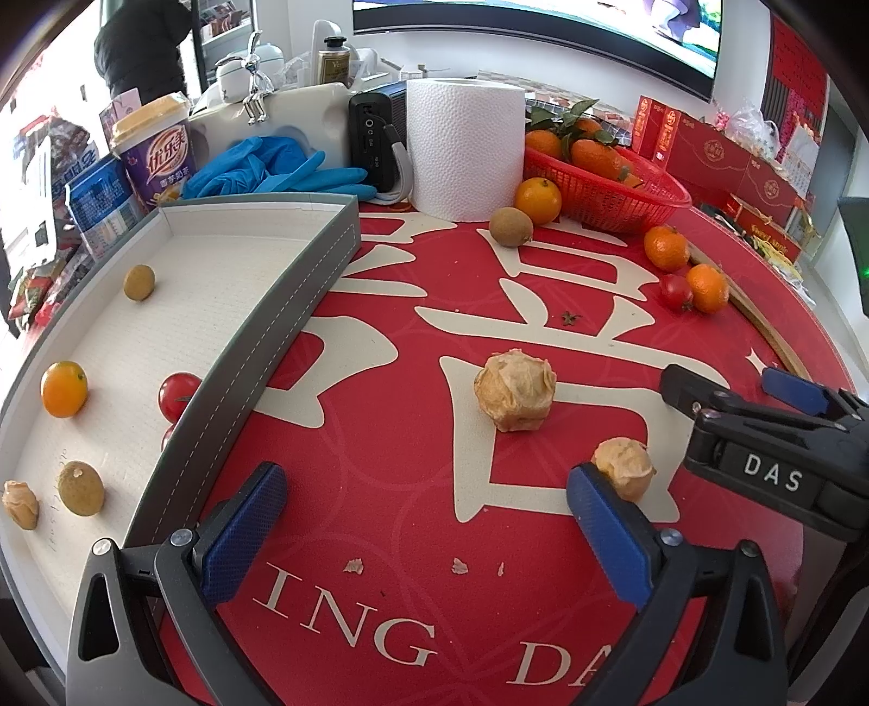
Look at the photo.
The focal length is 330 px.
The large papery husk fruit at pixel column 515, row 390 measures 2.9 cm across.
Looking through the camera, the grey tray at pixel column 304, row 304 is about 14.9 cm away.
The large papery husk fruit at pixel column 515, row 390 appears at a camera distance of 10.8 cm.
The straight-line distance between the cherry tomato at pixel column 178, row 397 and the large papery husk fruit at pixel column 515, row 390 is 12.9 cm.
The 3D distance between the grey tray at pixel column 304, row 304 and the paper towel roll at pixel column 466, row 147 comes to 13.5 cm.
